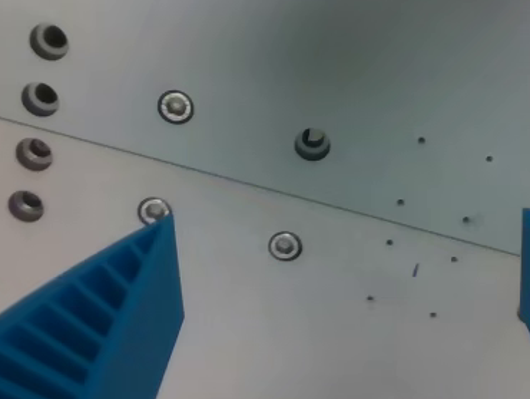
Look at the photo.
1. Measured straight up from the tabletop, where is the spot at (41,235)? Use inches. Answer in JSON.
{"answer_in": 0.0}
